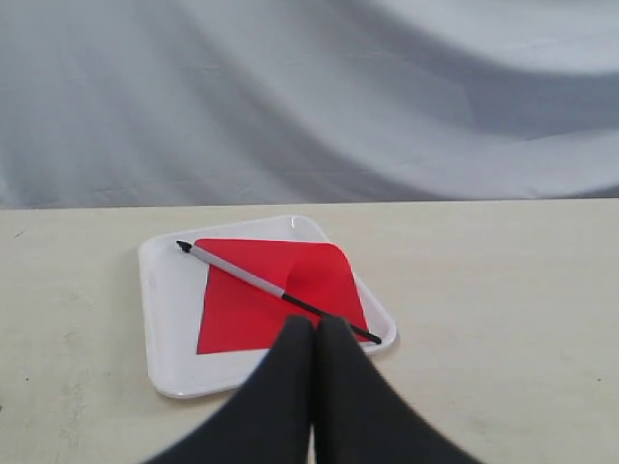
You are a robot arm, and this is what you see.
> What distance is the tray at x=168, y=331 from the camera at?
approx. 48.4 cm
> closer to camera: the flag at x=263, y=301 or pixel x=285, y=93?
the flag at x=263, y=301
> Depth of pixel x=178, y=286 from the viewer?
approx. 54.4 cm
